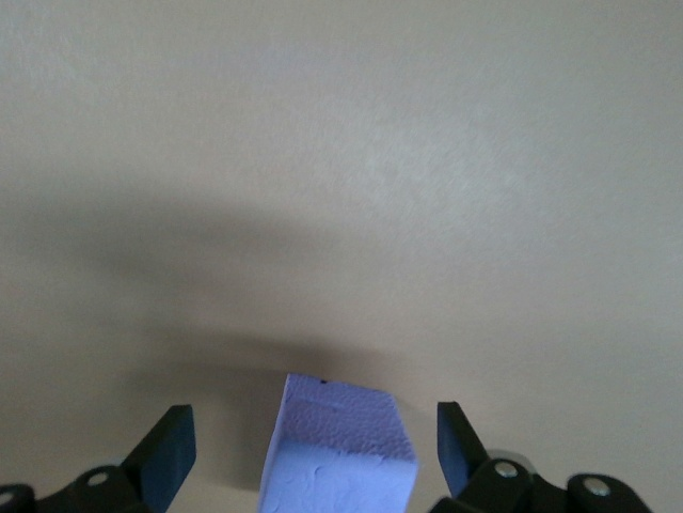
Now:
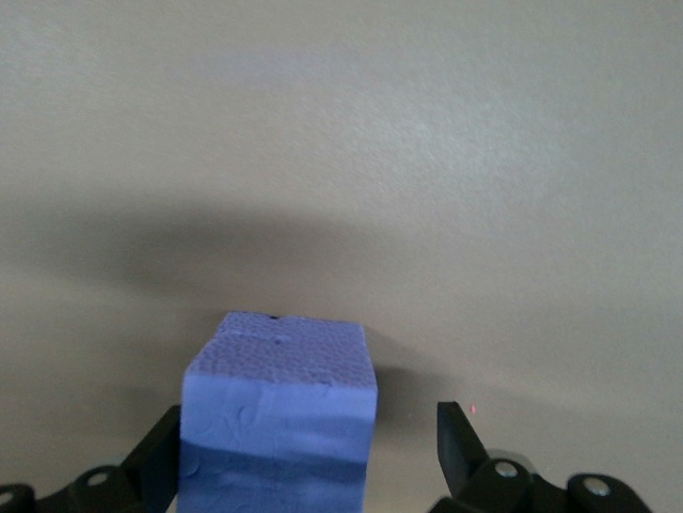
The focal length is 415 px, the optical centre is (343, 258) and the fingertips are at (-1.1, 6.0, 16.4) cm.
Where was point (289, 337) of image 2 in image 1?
[342, 405]
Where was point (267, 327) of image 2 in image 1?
[323, 393]
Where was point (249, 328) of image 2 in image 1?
[310, 394]
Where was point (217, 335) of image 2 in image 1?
[288, 401]
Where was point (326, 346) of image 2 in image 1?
[371, 417]
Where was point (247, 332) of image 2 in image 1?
[310, 398]
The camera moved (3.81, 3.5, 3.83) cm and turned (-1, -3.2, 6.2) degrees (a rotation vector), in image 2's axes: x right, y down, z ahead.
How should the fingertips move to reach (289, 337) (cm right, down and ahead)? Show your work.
In image 1: (342, 405)
Lens distortion: small
Without the rotation = (342, 405) rotated by (1, 3.2, -6.2) degrees = (381, 395)
Disparity in x = 381 - 289 = 92 px
Pixels from centre = 381 - 343 = 38 px
Depth = (focal length × move right - pixels from centre × move ahead) / disparity = (415 × 3.81 - 38 × 3.83) / 92 = (1581.15 - 145.54) / 92 = 1435.61 / 92 = 15.6 cm
Right of the camera = (x - centre x) × depth / focal length = (289 - 343) × 15.6 / 415 = -2.0 cm
Down from the camera = (y - centre y) × depth / focal length = (337 - 258) × 15.6 / 415 = 3.0 cm
From the fingertips = (right, down, depth) - fingertips = (-2.0, 3.0, 15.6) - (-1.1, 6.0, 16.4) = (-0.9, -3.0, -0.8) cm
Between the fingers? no
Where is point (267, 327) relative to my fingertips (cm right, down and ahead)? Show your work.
In image 1: (323, 393)
Lens distortion: small
Without the rotation = (323, 393) rotated by (1, 3.2, -6.2) degrees = (360, 385)
Disparity in x = 360 - 267 = 93 px
Pixels from centre = 360 - 343 = 17 px
Depth = (focal length × move right - pixels from centre × move ahead) / disparity = (415 × 3.81 - 17 × 3.83) / 93 = (1581.15 - 65.11) / 93 = 1516.04 / 93 = 16.3 cm
Right of the camera = (x - centre x) × depth / focal length = (267 - 343) × 16.3 / 415 = -3.0 cm
Down from the camera = (y - centre y) × depth / focal length = (327 - 258) × 16.3 / 415 = 2.7 cm
From the fingertips = (right, down, depth) - fingertips = (-3.0, 2.7, 16.3) - (-1.1, 6.0, 16.4) = (-1.9, -3.3, -0.1) cm
Between the fingers? no
